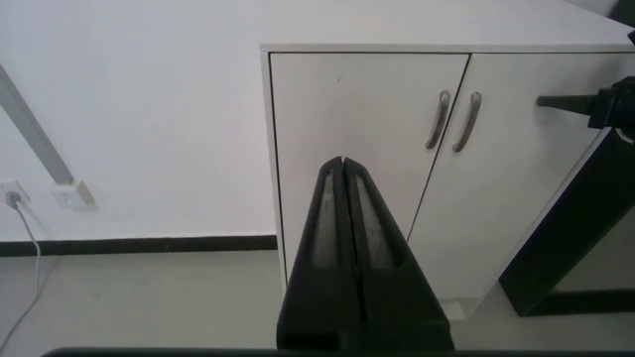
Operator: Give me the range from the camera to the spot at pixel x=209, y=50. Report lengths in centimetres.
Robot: 59.3 cm
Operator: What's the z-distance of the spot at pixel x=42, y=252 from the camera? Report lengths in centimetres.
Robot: 94.1 cm
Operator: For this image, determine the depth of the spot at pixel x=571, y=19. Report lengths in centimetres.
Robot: 44.0 cm
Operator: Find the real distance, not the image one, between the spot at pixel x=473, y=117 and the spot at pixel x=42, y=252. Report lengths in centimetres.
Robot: 115.9 cm
